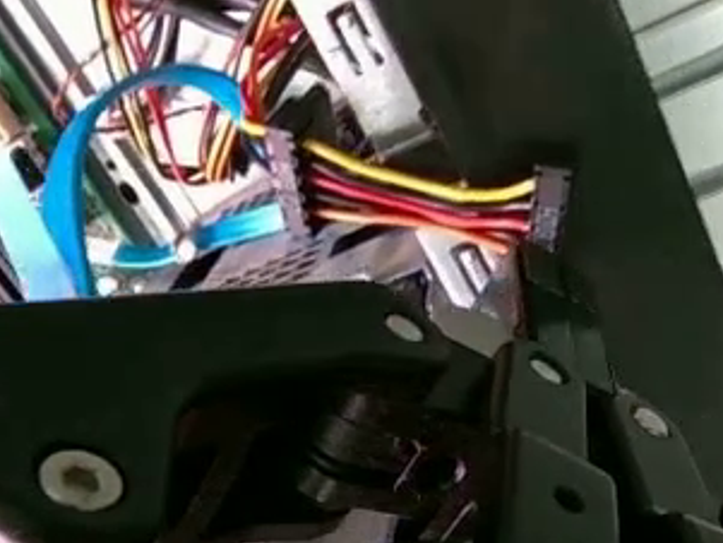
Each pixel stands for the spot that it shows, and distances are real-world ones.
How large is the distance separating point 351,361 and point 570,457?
0.026 metres

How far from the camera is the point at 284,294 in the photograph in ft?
0.362

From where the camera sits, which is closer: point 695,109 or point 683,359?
point 683,359

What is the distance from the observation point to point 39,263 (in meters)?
0.153

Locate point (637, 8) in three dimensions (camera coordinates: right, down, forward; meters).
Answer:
(0.092, -0.087, 0.318)

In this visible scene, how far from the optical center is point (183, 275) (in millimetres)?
296

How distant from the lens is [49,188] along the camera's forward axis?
16.5 centimetres

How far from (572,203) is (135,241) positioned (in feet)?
0.750

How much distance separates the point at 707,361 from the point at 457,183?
0.059 metres

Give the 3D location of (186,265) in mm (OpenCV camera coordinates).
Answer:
(-52, -1, 298)

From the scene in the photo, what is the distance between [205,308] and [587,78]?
0.281 feet

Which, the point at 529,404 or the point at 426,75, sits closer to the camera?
the point at 529,404

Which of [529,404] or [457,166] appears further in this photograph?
[457,166]

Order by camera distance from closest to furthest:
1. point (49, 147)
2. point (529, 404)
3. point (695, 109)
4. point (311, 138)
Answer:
point (529, 404)
point (311, 138)
point (695, 109)
point (49, 147)

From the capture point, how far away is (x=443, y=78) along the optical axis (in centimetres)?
16.2

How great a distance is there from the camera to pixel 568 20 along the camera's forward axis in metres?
0.154

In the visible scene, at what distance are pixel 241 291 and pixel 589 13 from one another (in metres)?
0.080

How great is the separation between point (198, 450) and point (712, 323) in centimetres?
11.2

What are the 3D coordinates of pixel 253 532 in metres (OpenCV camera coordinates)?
(-0.012, 0.030, 0.108)

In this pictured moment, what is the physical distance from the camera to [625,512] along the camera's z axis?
107mm

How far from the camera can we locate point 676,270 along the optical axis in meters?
0.170

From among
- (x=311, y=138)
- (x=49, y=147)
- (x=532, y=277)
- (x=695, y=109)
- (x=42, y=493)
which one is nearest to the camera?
(x=42, y=493)

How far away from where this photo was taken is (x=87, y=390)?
0.272 feet
